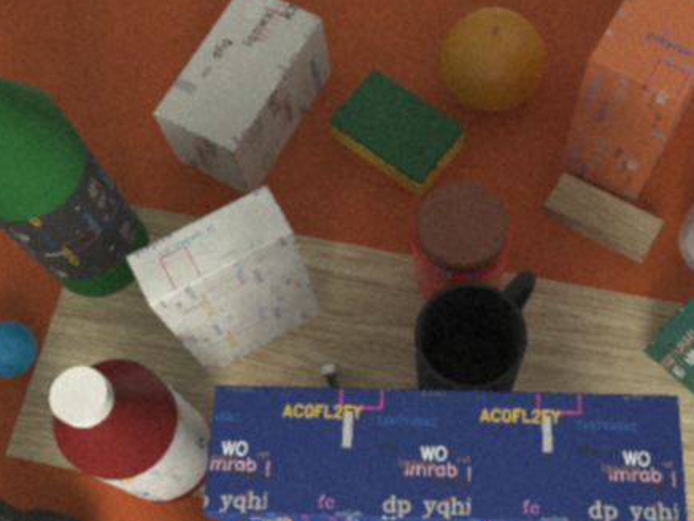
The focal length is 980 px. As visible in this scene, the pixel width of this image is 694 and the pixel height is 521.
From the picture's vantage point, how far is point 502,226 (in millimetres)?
632

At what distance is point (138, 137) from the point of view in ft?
2.598

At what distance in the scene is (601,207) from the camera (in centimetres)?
72.1

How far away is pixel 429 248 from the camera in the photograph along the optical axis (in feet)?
2.069

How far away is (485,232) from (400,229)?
12.5 centimetres

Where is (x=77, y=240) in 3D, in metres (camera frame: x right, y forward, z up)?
(-0.177, 0.651, 0.013)

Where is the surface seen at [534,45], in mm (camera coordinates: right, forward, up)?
(140, 721, 161)

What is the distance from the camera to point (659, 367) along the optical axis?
692 millimetres

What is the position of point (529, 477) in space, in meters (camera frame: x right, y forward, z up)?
(0.072, 0.383, -0.085)

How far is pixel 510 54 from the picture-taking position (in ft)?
2.335

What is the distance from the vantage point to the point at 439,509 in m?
0.382

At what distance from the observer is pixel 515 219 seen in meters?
0.741

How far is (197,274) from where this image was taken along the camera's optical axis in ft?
1.870

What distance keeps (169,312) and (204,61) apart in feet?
0.727
